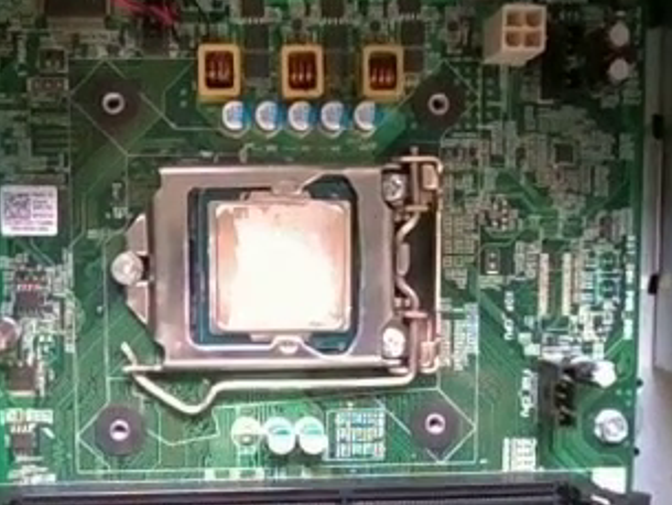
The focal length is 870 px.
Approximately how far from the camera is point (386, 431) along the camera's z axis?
208mm

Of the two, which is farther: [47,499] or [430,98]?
[430,98]

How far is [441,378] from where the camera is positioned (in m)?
0.211

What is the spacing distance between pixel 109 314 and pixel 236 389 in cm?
3.4

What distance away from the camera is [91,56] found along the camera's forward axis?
7.80 inches

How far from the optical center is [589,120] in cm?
21.8

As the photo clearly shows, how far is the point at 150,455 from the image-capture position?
0.198 meters

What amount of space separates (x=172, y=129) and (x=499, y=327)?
0.295ft

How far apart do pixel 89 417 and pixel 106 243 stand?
41 mm

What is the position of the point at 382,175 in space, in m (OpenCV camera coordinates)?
(0.010, -0.017, 0.205)

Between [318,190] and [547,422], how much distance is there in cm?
7.9

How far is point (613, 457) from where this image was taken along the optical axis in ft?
0.714

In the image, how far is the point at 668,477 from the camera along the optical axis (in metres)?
0.230

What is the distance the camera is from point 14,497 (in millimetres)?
187

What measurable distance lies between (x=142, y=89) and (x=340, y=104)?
0.045m

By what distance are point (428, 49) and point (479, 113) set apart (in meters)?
0.019

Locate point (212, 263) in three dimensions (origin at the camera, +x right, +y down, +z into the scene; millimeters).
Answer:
(-28, 3, 197)

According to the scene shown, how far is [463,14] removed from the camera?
0.699 ft

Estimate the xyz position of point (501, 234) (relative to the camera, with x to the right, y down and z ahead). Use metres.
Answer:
(0.039, -0.004, 0.214)
